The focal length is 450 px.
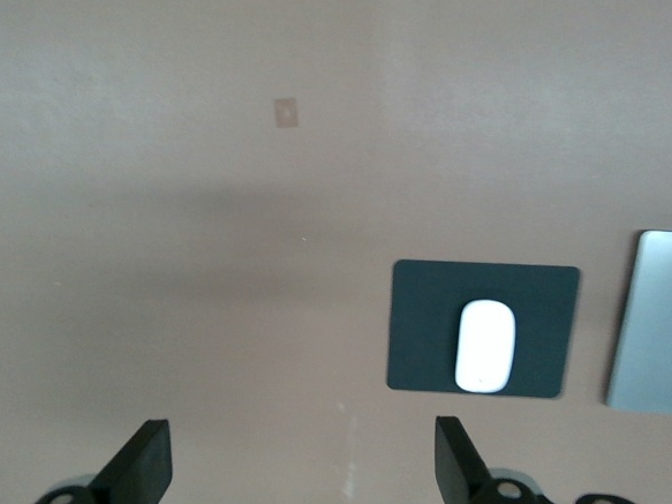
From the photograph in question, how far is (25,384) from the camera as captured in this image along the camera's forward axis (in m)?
0.576

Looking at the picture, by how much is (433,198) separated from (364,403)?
0.260 meters

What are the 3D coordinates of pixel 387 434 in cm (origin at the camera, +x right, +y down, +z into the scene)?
(6.5, 22.7, 55.4)

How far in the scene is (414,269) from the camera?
499 mm

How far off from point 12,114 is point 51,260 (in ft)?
0.551

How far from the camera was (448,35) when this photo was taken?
1.443 feet

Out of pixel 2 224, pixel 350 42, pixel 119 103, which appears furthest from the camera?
pixel 2 224

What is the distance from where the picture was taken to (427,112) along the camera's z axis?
0.459 metres

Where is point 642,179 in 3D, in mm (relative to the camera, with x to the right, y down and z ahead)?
(316, -75, 459)

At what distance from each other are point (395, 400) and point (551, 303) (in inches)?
8.37

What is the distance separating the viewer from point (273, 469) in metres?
0.579

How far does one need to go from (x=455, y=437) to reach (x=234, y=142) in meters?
0.416

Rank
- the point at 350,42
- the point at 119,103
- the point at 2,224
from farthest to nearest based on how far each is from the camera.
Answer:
the point at 2,224 > the point at 119,103 > the point at 350,42

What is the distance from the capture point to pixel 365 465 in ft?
1.859

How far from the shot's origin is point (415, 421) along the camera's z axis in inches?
21.51

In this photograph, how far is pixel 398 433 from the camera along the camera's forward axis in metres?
0.552

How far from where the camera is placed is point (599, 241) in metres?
0.477

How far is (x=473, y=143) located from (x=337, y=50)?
168 millimetres

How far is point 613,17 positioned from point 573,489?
21.14 inches

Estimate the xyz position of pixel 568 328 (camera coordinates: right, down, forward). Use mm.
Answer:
(263, 86, 503)

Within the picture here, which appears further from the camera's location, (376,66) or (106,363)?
(106,363)

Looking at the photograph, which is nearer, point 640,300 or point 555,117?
point 555,117

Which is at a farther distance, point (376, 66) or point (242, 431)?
point (242, 431)
